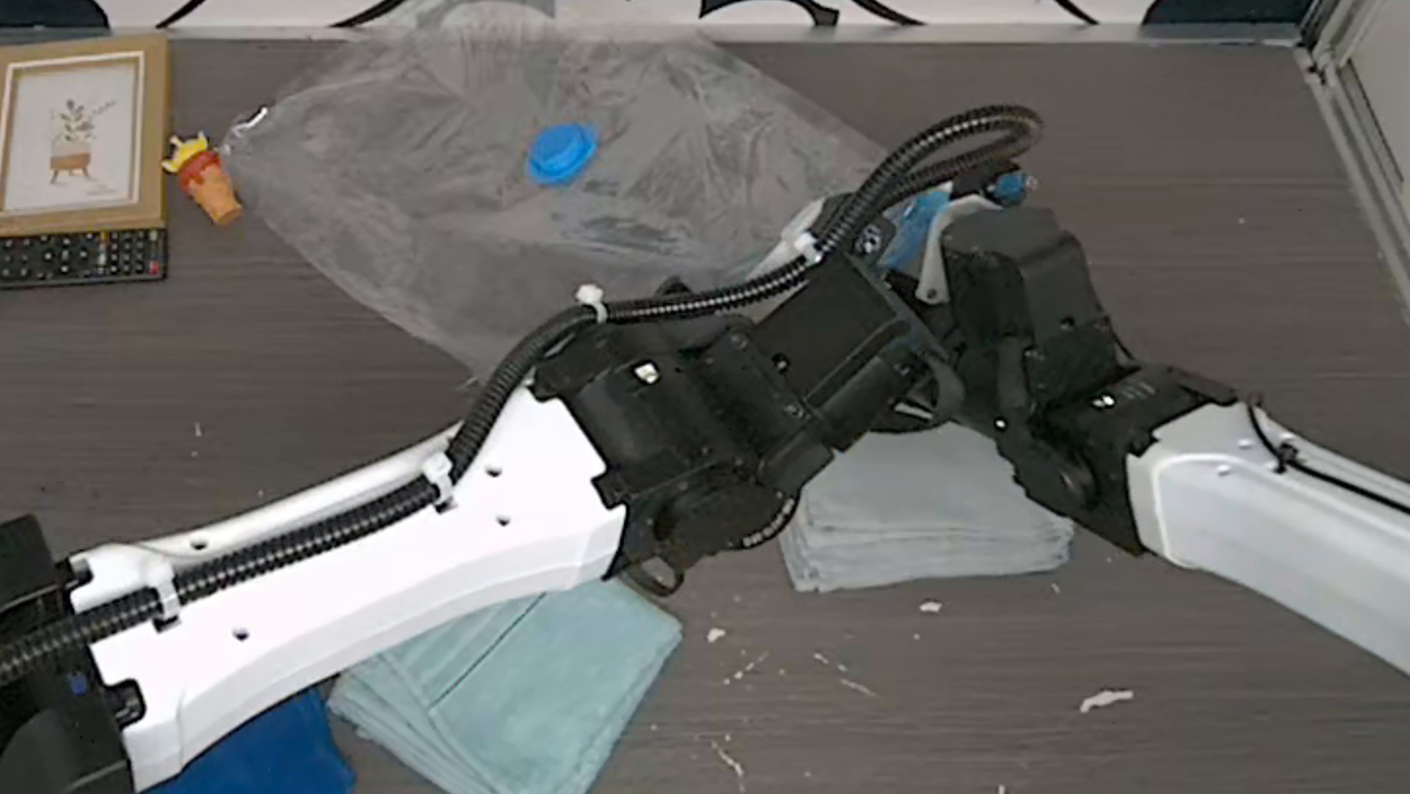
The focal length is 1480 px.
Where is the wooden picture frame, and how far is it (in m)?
(71, 133), 1.145 m
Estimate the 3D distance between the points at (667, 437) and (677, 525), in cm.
3.1
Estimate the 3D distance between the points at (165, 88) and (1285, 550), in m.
0.877
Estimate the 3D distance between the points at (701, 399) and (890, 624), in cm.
43.8
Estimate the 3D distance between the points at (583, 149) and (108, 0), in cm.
49.3
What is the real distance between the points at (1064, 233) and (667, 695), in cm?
38.1
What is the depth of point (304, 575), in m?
0.464
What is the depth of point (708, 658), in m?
0.904
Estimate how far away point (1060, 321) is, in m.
0.693
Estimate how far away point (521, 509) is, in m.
0.501
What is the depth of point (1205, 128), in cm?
119.9
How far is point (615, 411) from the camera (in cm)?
53.5
